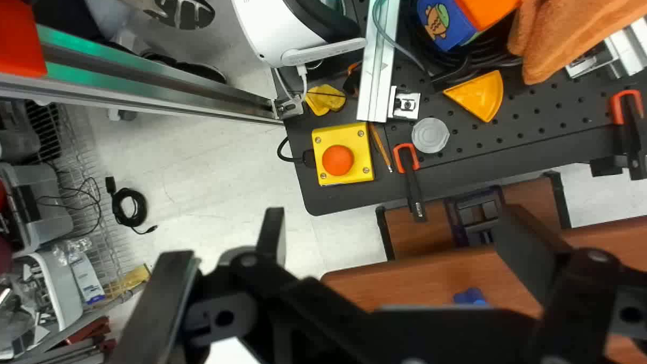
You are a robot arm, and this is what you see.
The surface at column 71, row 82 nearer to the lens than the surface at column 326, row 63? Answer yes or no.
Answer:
Yes.
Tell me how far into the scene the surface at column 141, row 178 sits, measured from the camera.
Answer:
4.7 feet.
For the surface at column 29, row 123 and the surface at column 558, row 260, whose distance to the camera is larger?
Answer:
The surface at column 29, row 123.
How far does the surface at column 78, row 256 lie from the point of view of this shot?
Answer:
4.4 feet.
